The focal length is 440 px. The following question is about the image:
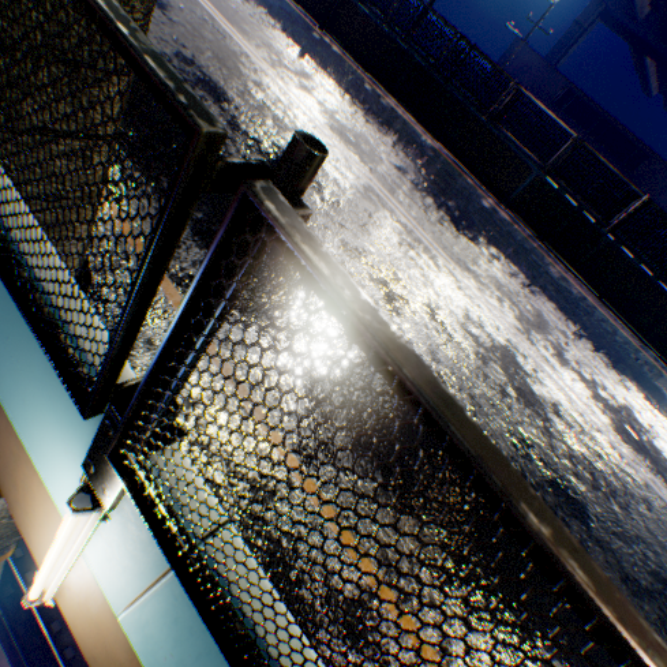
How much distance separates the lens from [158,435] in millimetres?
1700

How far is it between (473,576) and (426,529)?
58 cm

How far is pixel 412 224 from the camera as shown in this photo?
869 cm

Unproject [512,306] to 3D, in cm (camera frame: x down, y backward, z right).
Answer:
(-55, -889, 358)

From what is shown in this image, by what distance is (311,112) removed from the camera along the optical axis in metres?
9.57

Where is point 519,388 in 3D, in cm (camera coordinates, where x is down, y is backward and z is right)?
(84, -680, 284)

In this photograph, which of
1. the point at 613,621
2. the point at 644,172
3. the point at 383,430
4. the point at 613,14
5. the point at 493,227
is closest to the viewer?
the point at 613,621

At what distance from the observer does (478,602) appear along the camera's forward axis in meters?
3.84

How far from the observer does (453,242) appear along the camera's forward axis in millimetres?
9360

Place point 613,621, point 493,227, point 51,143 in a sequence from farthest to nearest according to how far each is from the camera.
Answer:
point 493,227
point 51,143
point 613,621

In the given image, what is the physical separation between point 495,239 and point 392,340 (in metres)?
11.5

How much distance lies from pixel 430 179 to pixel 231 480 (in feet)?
33.4

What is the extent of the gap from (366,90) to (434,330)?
34.8ft

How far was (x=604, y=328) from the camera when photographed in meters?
11.7

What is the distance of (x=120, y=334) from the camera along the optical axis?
1.23 metres

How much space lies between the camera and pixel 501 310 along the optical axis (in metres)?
8.42

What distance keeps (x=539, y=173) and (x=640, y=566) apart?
1121cm

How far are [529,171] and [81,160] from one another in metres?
13.9

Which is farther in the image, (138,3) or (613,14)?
(613,14)

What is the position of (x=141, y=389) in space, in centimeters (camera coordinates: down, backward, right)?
(16, -123, -55)

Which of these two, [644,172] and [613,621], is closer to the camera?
[613,621]

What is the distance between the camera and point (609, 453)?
23.3 feet
